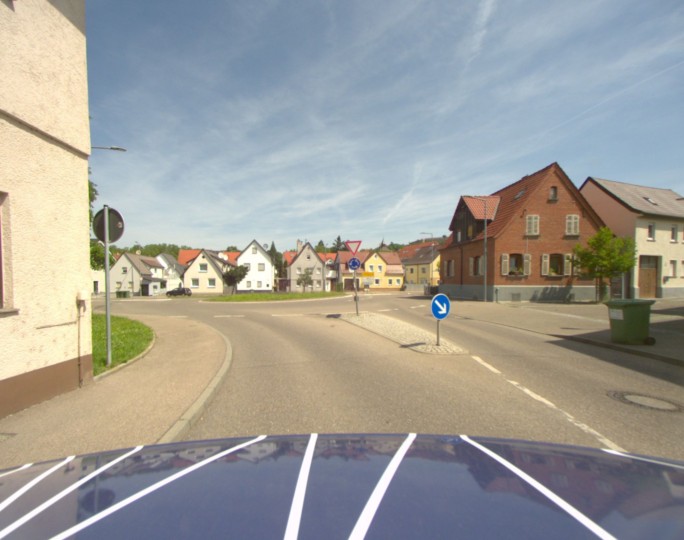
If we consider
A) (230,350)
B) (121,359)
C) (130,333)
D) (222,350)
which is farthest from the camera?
(130,333)

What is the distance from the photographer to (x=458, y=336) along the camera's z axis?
9.89 metres

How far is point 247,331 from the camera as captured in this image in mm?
10397

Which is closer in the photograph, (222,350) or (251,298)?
(222,350)

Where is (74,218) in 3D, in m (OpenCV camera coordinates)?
(-3.67, -0.70, 3.68)

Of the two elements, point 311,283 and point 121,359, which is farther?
point 311,283

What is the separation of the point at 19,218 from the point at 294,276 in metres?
46.7

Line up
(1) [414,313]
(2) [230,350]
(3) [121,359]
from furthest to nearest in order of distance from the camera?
(1) [414,313], (2) [230,350], (3) [121,359]

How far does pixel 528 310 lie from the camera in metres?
18.9

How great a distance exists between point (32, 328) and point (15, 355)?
334 mm

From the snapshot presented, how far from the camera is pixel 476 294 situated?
2413 centimetres

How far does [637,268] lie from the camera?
2285 centimetres

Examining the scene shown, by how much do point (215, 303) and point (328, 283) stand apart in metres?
29.9

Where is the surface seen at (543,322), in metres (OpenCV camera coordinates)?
(8.50, 2.28, 13.23)

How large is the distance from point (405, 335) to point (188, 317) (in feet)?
37.5

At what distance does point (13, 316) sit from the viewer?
283 cm

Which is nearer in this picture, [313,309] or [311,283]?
[313,309]

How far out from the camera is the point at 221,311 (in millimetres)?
17213

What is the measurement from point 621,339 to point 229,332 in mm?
11120

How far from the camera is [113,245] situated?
442cm

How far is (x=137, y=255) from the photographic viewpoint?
4673cm

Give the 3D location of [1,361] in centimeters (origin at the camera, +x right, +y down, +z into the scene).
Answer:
(-363, 97, 269)

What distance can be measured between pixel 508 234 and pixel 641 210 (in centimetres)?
1063
